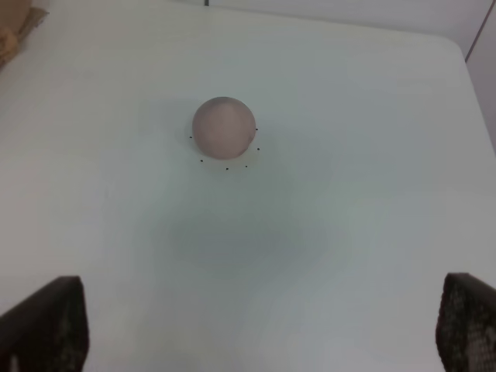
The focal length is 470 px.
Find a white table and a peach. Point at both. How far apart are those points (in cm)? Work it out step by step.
White table: pixel (349, 232), depth ≈ 46.4 cm
Peach: pixel (223, 129), depth ≈ 46.1 cm
Offset in the image plane ≈ 15.9 cm
Depth offset = 46.4 - 46.1 = 0.3 cm
Distance = √(offset in the image plane² + depth offset²) = √(15.9² + 0.3²) = 15.9 cm
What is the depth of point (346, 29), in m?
0.702
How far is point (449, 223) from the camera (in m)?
0.480
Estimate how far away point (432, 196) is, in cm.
50.1
